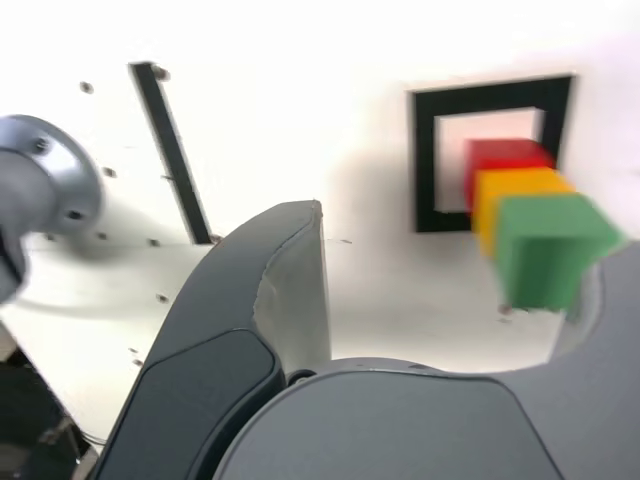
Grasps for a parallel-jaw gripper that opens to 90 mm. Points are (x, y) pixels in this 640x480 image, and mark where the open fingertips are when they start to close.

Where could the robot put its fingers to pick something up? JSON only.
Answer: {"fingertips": [[467, 266], [620, 195]]}

